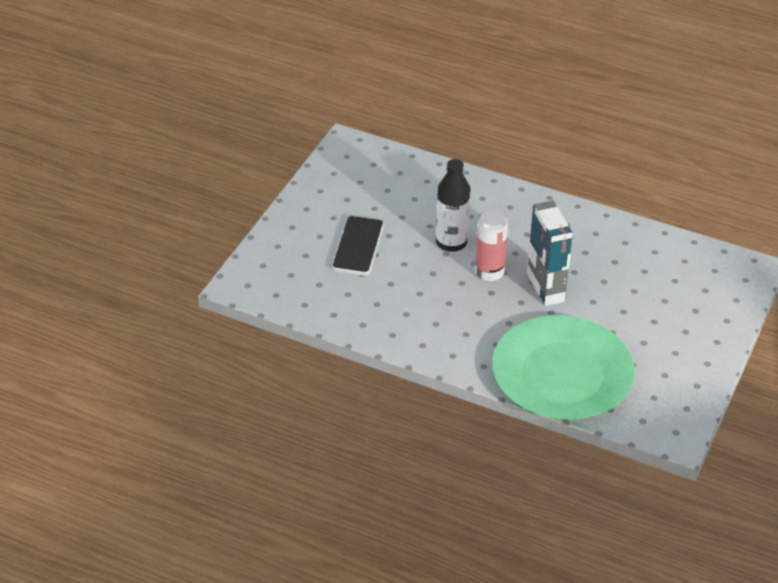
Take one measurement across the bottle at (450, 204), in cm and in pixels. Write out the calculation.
Actual size ≈ 5.8 cm
Opposite edges: (436, 204), (468, 206)
Size in the image = √((468 − 436)² + (206 − 204)²) = 32 px
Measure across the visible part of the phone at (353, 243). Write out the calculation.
Actual size ≈ 7.0 cm
Opposite edges: (340, 240), (375, 250)
Size in the image = √((375 − 340)² + (250 − 240)²) = 36 px
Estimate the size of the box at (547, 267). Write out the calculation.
Actual size ≈ 18.8 cm
Opposite edges: (544, 305), (554, 203)
Size in the image = √((554 − 544)² + (305 − 203)²) = 102 px
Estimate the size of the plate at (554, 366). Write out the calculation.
Actual size ≈ 23.8 cm
Opposite edges: (493, 366), (633, 366)
Size in the image = 633 − 493 = 140 px
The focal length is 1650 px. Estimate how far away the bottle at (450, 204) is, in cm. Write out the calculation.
Distance = focal length × actual size / size in the image = 1650 × 5.8 / 32 = 299.1 cm
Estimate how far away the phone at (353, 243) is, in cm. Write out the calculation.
Distance = focal length × actual size / size in the image = 1650 × 7.0 / 36 = 320.8 cm
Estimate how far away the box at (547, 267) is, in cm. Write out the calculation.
Distance = focal length × actual size / size in the image = 1650 × 18.8 / 102 = 304.1 cm
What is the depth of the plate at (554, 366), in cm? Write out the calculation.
Distance = focal length × actual size / size in the image = 1650 × 23.8 / 140 = 280.5 cm
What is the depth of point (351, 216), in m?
3.08
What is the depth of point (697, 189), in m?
4.10
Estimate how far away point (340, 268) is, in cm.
298.1
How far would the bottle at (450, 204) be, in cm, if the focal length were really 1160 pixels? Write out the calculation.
Distance = focal length × actual size / size in the image = 1160 × 5.8 / 32 = 210.2 cm
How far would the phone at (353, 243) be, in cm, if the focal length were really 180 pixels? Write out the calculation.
Distance = focal length × actual size / size in the image = 180 × 7.0 / 36 = 35.0 cm
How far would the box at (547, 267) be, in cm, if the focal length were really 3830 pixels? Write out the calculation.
Distance = focal length × actual size / size in the image = 3830 × 18.8 / 102 = 705.9 cm
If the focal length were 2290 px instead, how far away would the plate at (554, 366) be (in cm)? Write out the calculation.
Distance = focal length × actual size / size in the image = 2290 × 23.8 / 140 = 389.3 cm
